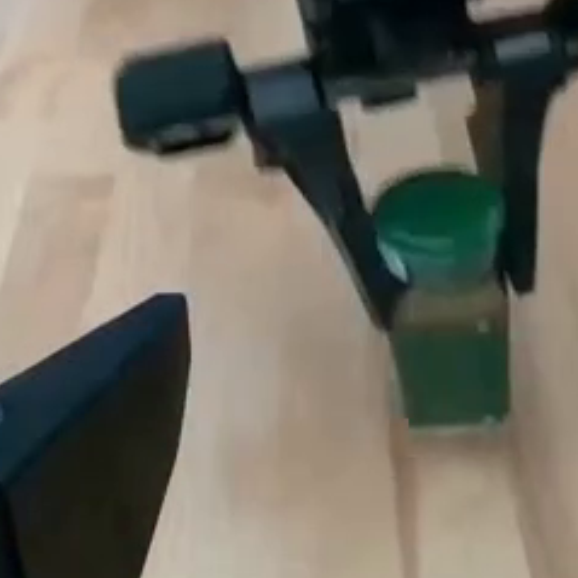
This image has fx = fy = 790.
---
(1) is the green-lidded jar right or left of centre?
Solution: Right.
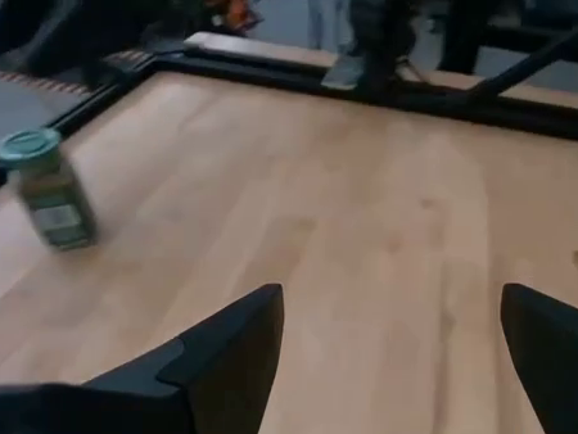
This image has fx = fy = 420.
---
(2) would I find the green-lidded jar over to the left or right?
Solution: Left.
